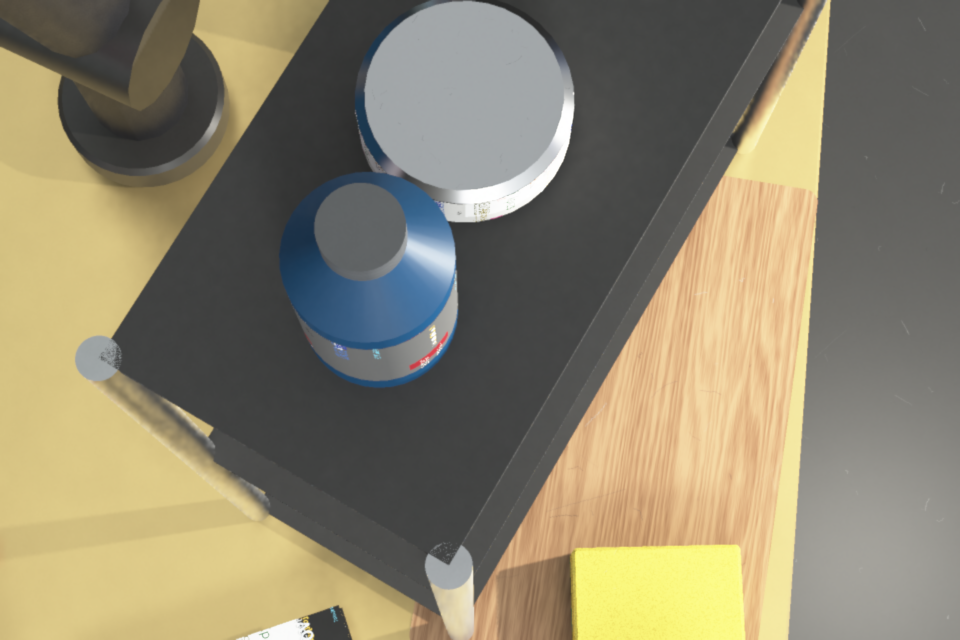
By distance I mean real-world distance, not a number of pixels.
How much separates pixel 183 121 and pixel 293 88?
0.528m

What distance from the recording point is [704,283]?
124.3 cm

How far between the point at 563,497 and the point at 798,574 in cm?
84.7

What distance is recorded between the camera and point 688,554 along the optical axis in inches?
45.94

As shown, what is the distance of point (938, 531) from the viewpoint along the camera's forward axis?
1997mm

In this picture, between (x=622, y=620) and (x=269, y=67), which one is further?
(x=269, y=67)

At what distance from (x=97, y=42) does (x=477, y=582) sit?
43.2 centimetres

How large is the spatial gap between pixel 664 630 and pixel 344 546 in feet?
0.724

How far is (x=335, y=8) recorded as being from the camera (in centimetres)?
72.9

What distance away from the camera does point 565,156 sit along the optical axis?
71.6 cm

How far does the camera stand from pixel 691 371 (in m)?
1.229

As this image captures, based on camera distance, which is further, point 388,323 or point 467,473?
point 467,473

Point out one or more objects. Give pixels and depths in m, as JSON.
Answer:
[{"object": "bottle", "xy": [372, 277], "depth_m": 0.586}]

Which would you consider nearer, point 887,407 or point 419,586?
point 419,586

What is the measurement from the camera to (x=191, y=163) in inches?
48.78

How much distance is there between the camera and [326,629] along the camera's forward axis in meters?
1.161

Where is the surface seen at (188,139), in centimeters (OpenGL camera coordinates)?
(-20.1, 12.5, -122.9)

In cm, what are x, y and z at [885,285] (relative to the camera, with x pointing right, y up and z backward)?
(46.9, 4.0, -205.8)
